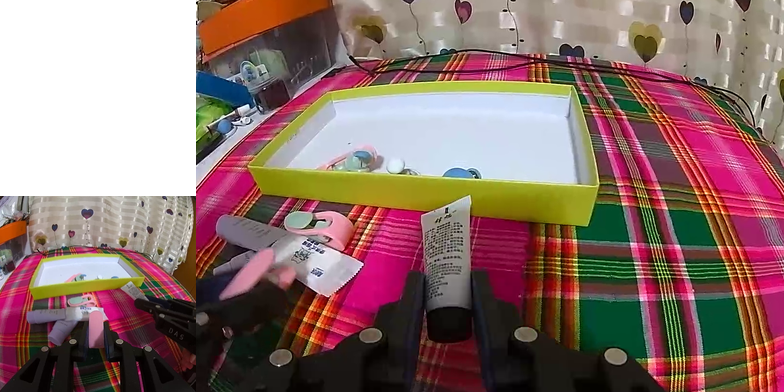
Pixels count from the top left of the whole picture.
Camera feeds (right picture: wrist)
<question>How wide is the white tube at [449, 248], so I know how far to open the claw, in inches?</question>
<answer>Approx. 0.8 inches</answer>
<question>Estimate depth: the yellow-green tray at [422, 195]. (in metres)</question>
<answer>Approx. 0.192 metres</answer>
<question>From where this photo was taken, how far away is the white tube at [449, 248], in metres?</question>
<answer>Approx. 0.126 metres</answer>
